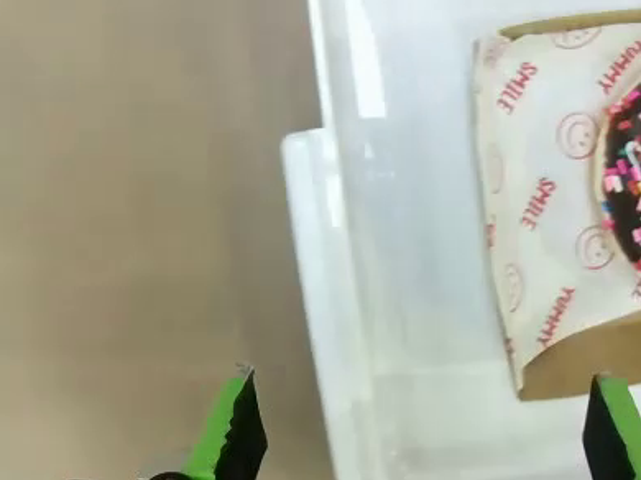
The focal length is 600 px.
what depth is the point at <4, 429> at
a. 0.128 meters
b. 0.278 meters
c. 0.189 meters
b.
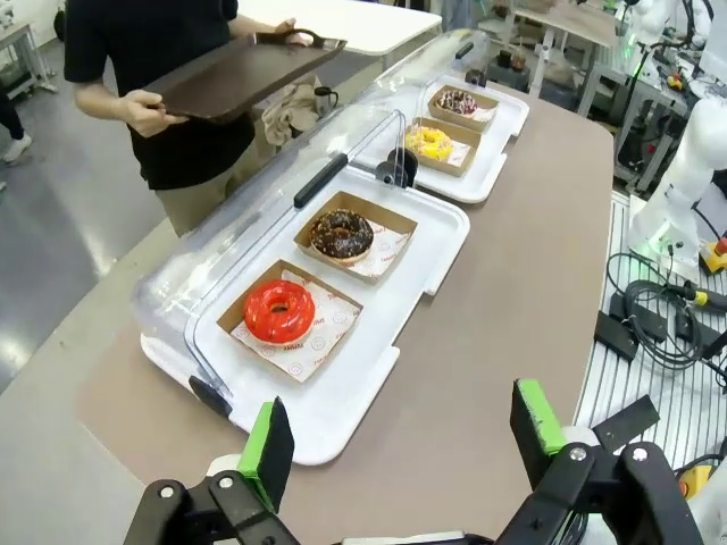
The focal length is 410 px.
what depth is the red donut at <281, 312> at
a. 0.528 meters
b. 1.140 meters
a.
